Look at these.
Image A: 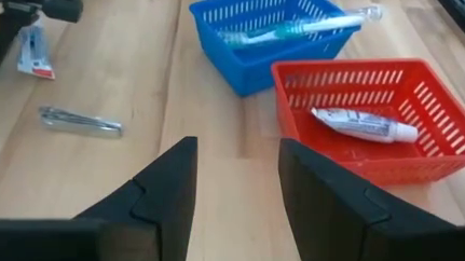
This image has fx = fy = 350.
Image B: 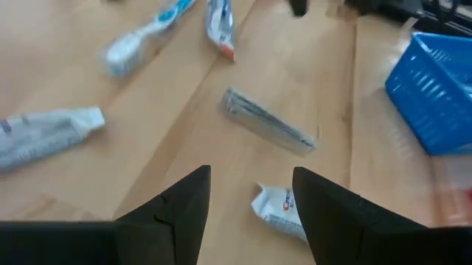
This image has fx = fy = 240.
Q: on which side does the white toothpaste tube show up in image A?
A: right
